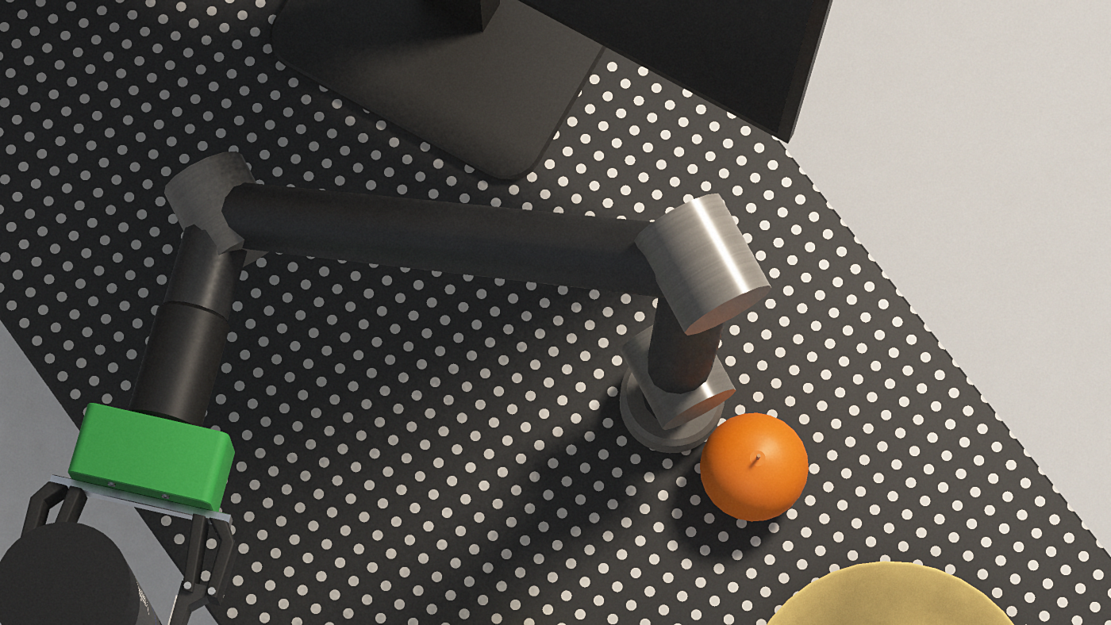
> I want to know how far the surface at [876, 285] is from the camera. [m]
1.89 meters
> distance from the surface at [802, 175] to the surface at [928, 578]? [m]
0.30 meters
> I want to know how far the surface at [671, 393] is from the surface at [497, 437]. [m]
0.18 meters
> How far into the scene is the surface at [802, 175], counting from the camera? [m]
1.91 meters
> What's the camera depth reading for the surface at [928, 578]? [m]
1.83 meters
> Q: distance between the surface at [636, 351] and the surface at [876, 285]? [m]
0.23 meters
